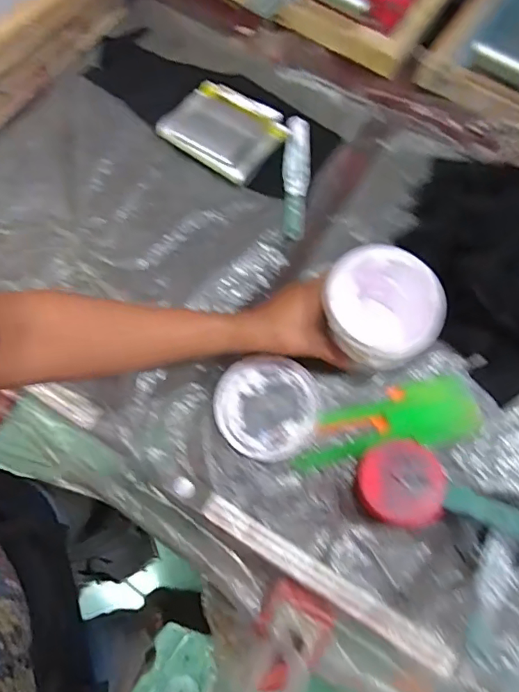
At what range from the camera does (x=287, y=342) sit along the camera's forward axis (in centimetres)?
55.6

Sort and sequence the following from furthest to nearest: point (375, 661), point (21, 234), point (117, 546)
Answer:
point (117, 546) → point (21, 234) → point (375, 661)

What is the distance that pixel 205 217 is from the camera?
2.321 ft

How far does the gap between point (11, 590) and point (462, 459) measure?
0.507 meters

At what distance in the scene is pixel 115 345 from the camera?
1.421ft

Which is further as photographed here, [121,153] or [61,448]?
[121,153]

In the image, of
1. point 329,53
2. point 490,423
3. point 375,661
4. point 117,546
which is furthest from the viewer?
point 117,546

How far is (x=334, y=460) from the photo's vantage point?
0.601 metres

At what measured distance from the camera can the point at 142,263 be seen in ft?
2.276

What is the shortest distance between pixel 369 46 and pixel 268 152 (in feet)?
0.799

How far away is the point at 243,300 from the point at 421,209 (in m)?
0.295

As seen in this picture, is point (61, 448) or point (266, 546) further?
point (61, 448)

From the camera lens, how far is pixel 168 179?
28.66 inches

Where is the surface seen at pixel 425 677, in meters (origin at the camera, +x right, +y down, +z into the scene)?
(0.186, 0.371, 0.543)

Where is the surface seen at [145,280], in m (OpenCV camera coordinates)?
(-0.162, -0.092, 0.686)

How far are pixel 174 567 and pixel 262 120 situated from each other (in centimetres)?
120.4

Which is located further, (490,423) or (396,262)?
(490,423)

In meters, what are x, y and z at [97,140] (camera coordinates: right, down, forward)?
(-0.242, -0.308, 0.724)

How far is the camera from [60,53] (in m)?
0.795

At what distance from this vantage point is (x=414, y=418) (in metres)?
0.618

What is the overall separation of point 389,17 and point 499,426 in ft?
2.142

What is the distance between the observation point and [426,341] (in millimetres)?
556

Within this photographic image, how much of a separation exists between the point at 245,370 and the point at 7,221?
42.6 centimetres
